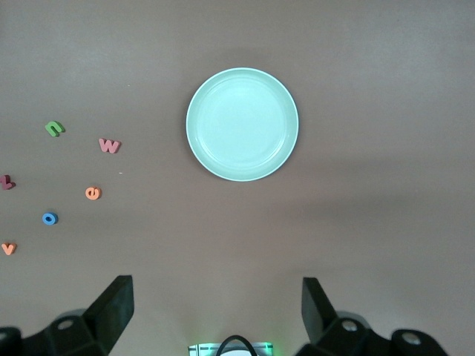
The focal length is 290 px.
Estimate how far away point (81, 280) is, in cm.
61.5
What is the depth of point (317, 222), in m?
0.585
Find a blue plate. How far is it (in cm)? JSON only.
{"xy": [241, 116], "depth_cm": 52.1}
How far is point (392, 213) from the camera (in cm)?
58.3
